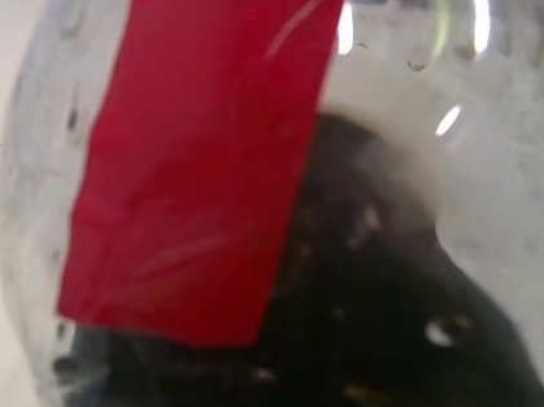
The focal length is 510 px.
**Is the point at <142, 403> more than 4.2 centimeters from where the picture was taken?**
Yep.

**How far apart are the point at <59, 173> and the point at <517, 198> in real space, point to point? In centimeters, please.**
12 centimeters.

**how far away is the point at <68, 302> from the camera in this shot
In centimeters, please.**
10 centimeters.

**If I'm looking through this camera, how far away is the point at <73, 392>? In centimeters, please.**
9 centimeters.

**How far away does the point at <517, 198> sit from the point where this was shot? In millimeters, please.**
141 millimeters.

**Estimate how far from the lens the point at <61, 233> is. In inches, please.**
5 inches.

